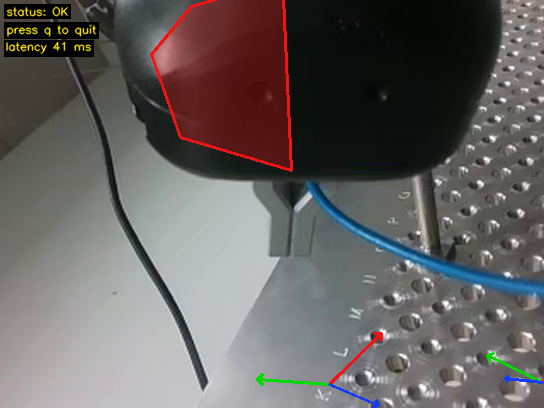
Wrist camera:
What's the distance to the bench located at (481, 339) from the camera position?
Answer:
about 197mm
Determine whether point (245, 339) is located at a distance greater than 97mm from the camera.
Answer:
yes
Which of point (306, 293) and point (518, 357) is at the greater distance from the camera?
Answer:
point (306, 293)
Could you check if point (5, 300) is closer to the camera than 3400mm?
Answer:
yes
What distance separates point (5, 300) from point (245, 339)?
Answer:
about 1487mm
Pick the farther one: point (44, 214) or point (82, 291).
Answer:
point (44, 214)
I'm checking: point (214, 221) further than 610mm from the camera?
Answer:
yes
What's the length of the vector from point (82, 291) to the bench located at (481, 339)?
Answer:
about 1369mm
